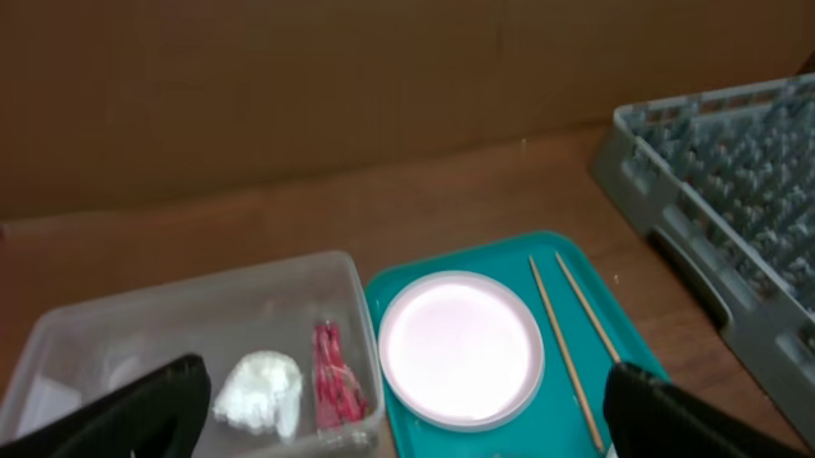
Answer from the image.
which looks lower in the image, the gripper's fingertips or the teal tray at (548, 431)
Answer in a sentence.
The teal tray at (548, 431) is lower in the image.
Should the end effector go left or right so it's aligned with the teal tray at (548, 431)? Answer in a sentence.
To reach the teal tray, the hand has to go right.
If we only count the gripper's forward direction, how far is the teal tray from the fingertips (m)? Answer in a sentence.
To be level with the teal tray, the gripper must still advance 0.222 metres.
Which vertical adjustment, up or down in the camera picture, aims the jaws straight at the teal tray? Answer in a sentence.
In the gripper's camera frame, the direction toward the teal tray is down.
